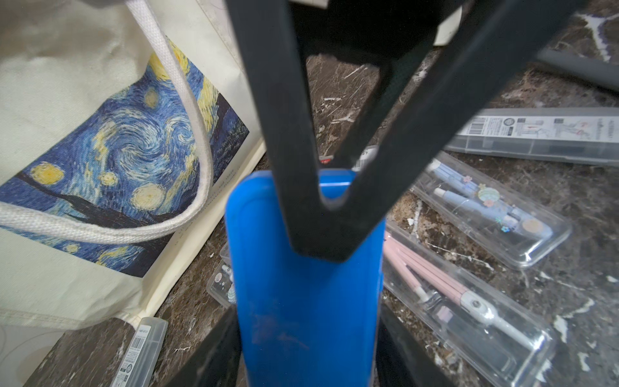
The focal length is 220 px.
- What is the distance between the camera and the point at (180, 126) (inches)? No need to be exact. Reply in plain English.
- From the lens, the point at (180, 126) is about 10 inches away.
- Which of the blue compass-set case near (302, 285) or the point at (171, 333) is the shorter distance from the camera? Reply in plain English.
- Of the blue compass-set case near (302, 285) and the point at (171, 333), the shallower in depth is the blue compass-set case near (302, 285).
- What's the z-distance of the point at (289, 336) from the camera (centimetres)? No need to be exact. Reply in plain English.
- The estimated depth of the point at (289, 336) from the camera is 7 centimetres.
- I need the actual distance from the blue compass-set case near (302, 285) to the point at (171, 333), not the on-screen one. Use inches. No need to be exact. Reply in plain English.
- Taking depth into account, the blue compass-set case near (302, 285) and the point at (171, 333) are 11 inches apart.
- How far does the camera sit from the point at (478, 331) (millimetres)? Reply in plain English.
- Looking through the camera, the point at (478, 331) is about 141 millimetres away.
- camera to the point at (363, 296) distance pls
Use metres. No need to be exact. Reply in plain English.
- The camera is separated from the point at (363, 296) by 0.07 metres.
